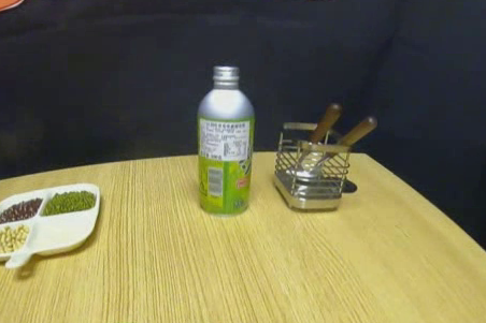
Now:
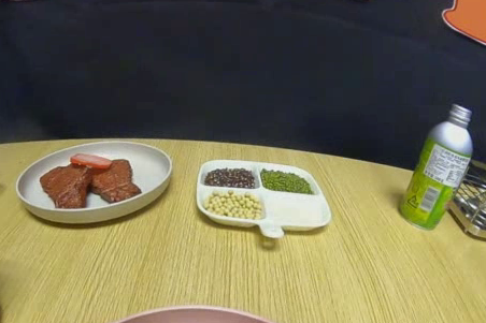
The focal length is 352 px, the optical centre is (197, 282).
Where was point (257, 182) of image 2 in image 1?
[38, 211]
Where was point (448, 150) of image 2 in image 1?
[215, 121]
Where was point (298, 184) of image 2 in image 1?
[80, 201]
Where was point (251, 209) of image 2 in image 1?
[20, 241]
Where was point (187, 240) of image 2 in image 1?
out of view
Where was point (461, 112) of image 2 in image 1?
[225, 72]
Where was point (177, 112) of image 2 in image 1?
[6, 150]
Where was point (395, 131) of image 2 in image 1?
hidden
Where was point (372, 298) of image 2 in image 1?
[111, 312]
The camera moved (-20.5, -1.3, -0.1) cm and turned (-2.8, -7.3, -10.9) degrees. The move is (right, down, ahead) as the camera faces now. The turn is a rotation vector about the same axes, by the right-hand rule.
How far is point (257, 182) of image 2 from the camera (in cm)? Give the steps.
Same point in image 1: (38, 211)
Lens distortion: too large to triangulate
Depth ≈ 44.0 cm
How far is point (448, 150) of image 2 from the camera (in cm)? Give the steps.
Same point in image 1: (215, 121)
Lens distortion: too large to triangulate
Depth ≈ 31.3 cm
